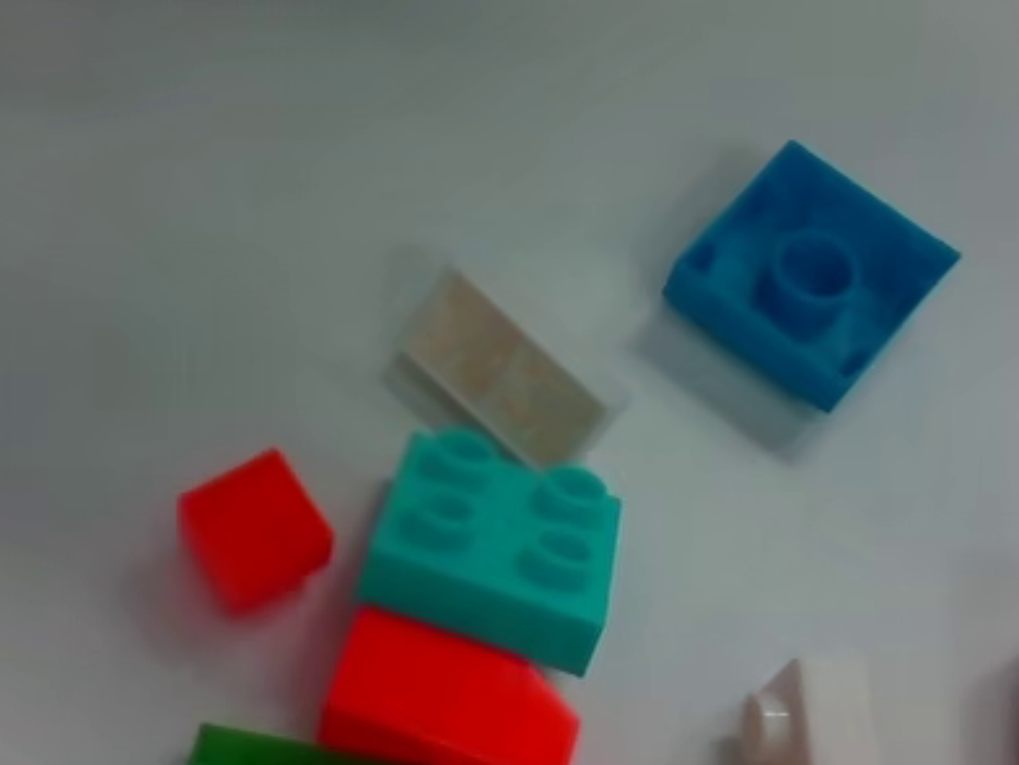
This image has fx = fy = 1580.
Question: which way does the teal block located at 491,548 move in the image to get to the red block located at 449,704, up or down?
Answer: down

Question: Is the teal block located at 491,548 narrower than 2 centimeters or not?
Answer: No.

